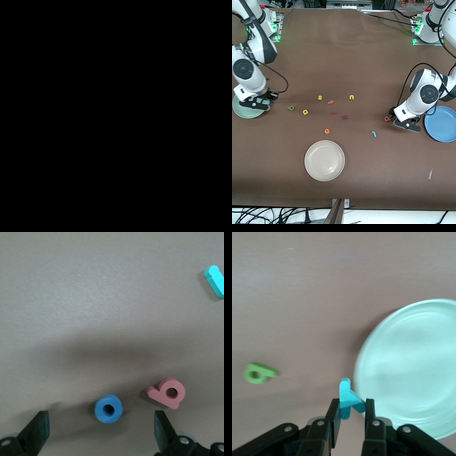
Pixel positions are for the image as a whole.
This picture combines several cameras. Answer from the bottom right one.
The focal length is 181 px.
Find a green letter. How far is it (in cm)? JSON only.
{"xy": [258, 373], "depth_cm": 22.7}
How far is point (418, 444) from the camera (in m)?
0.10
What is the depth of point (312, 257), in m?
0.21
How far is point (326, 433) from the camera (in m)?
0.11
